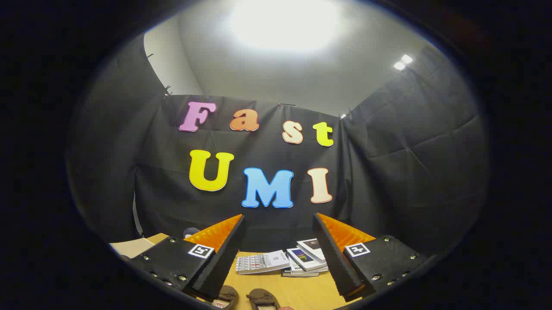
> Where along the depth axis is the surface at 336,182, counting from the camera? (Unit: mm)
Roughly 1049 mm
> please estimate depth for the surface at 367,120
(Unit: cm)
Roughly 90.4 cm
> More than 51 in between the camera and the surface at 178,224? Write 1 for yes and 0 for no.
0
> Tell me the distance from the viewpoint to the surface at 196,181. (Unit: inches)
Roughly 33.6 in
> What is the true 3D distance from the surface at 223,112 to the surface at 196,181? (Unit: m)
Roughly 0.672 m
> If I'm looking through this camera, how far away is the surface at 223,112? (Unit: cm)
Roughly 105.9 cm
